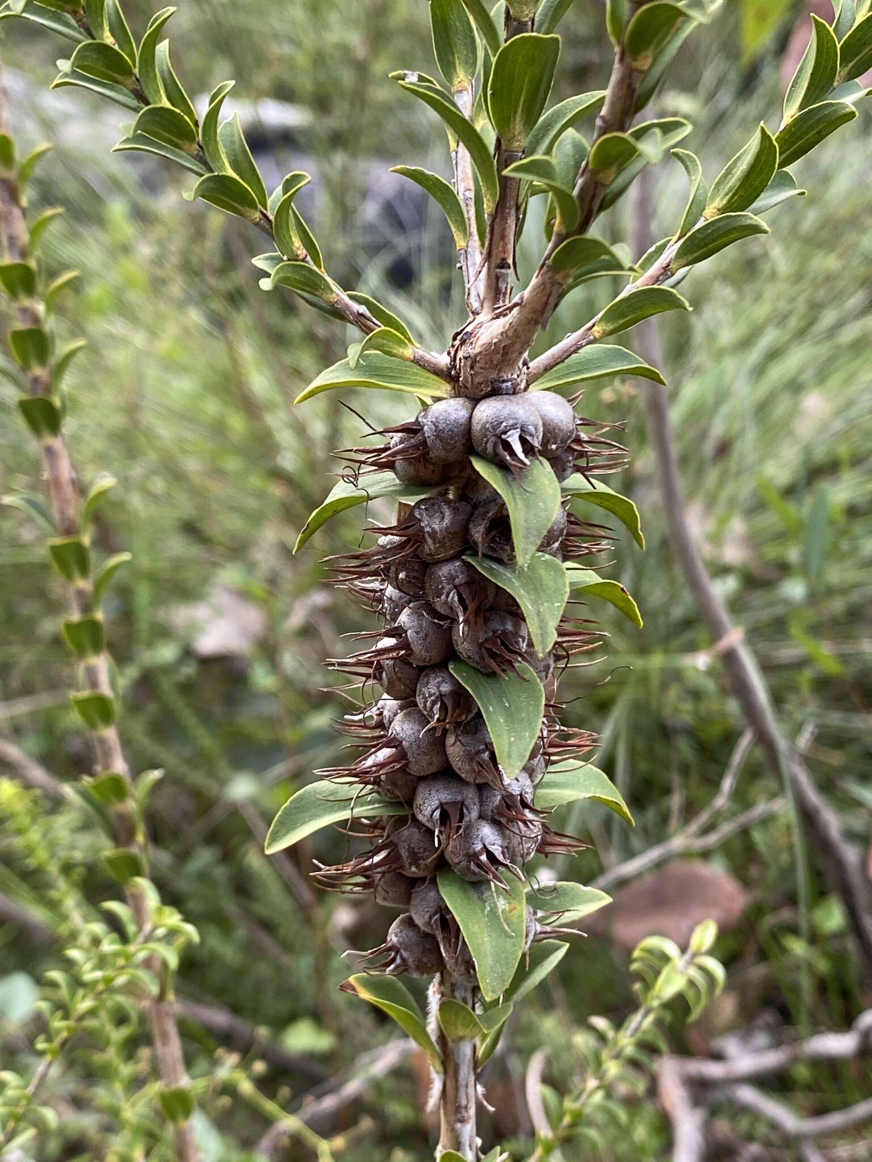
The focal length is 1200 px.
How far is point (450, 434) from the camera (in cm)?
11.4
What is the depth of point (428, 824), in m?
0.125
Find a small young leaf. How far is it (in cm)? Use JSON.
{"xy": [378, 378], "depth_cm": 11.7}
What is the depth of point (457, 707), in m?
0.122
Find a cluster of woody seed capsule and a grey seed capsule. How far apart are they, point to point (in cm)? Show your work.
Cluster of woody seed capsule: at (419, 674), depth ≈ 12.6 cm
Grey seed capsule: at (419, 742), depth ≈ 12.4 cm
Offset in the image plane ≈ 0.7 cm
Depth offset = 12.6 − 12.4 = 0.2 cm
Distance = √(offset in the image plane² + depth offset²) = √(0.7² + 0.2²) = 0.7 cm
